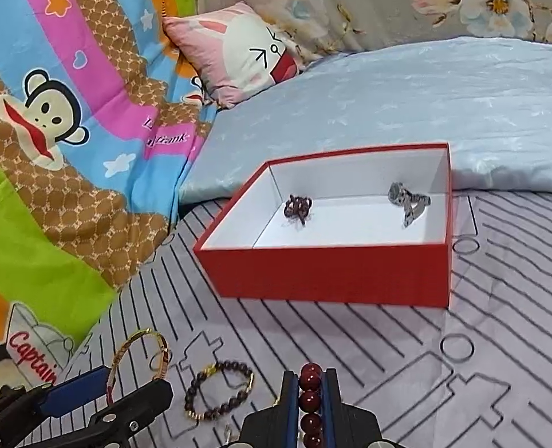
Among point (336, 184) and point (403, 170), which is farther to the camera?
point (336, 184)

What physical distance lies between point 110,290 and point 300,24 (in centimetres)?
100.4

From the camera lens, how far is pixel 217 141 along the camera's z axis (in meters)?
0.709

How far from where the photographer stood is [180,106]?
813 mm

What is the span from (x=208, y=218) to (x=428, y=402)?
404 millimetres

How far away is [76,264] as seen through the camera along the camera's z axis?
0.456 metres

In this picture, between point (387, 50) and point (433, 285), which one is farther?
point (387, 50)

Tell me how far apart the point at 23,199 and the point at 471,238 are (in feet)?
1.836

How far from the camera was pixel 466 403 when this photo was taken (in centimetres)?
18.2

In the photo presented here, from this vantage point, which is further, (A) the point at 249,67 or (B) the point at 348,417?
(A) the point at 249,67

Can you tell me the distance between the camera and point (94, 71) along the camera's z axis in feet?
2.051

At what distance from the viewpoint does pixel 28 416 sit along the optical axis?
0.479 feet

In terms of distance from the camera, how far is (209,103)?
933mm

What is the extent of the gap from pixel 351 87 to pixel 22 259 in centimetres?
71.5

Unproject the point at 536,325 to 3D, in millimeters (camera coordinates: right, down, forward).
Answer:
(194, 67, 204)

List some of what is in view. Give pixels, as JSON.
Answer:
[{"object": "dark red bead bracelet", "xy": [310, 415]}]

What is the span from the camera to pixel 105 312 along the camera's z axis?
1.390 feet

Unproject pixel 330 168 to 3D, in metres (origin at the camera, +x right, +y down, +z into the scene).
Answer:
(0.064, -0.069, 0.426)
